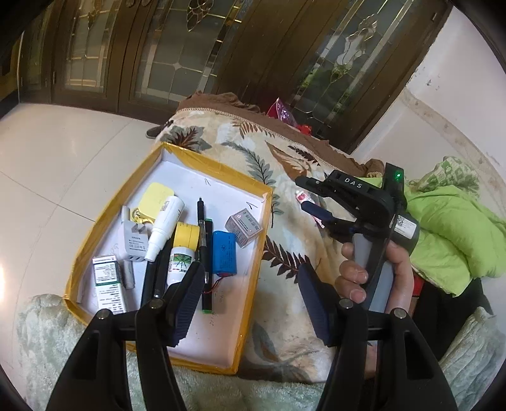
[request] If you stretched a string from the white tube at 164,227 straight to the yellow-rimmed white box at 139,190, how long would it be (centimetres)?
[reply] about 10.8 cm
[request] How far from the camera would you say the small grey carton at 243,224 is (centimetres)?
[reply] about 29.0 cm
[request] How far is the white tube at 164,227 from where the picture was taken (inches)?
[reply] about 9.2 in
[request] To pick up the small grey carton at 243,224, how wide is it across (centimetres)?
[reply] about 3.9 cm
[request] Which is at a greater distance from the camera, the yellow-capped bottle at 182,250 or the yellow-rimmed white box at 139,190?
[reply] the yellow-rimmed white box
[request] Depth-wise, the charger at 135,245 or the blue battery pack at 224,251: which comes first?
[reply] the charger
